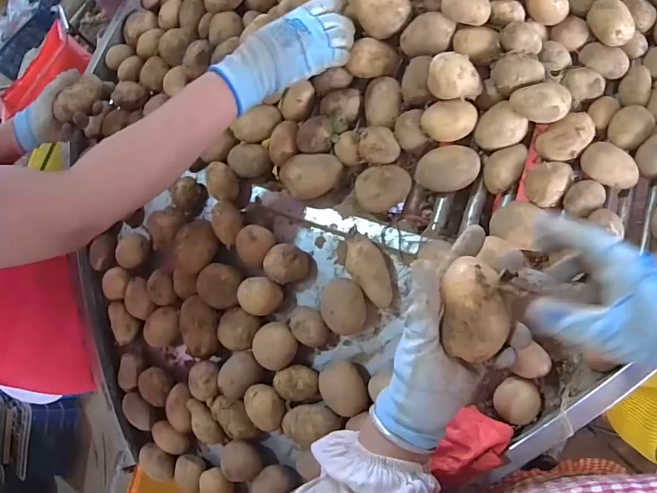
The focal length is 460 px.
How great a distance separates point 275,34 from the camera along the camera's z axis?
0.448 meters

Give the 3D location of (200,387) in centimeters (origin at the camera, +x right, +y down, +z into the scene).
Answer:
(-16.5, 17.1, 53.2)

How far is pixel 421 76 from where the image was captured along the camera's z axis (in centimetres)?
48.1

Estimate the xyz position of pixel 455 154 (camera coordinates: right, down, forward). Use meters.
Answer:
(0.134, -0.099, 0.467)

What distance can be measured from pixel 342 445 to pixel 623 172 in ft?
1.311

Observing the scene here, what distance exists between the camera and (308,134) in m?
0.530

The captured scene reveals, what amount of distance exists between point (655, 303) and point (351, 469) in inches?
9.54

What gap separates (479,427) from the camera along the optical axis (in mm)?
390

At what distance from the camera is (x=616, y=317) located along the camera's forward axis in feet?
0.807

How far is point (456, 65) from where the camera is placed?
43.2 cm

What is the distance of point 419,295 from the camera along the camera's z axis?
0.306 m

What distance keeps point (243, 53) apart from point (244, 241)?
8.31 inches

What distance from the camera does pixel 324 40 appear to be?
0.457m

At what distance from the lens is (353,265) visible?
491 millimetres

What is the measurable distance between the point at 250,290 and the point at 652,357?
407 mm

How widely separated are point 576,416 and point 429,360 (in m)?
0.200

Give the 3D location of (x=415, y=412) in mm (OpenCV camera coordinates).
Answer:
(58, 121, 311)
